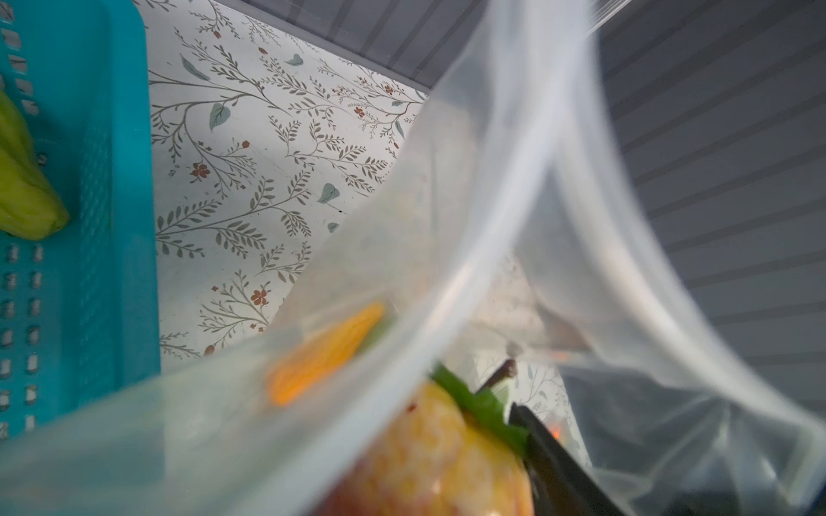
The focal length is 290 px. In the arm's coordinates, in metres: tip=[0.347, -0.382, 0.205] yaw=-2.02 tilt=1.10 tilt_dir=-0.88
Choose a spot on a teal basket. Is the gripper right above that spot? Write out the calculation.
Teal basket: pixel (78, 285)
Where the gripper would land: (253, 422)
Gap right in the picture ≈ -0.120 m
Gap up in the picture ≈ 0.072 m
Picture right, in the arm's axes = (cos(yaw), sin(yaw)) = (cos(-2.02), sin(-2.02)) = (-0.434, -0.901)
Picture up, in the arm's axes = (-sin(yaw), cos(yaw)) = (0.901, -0.434)
Move = gap right × picture right + gap up × picture up = -0.120 × (-0.434, -0.901) + 0.072 × (0.901, -0.434) = (0.117, 0.077) m
Goal = tip + move = (0.347, -0.382) + (0.117, 0.077) = (0.464, -0.305) m
Length of the move = √(0.117² + 0.077²) = 0.140 m
Lined up (within 0.02 m)? 0.140 ≥ 0.02, so no
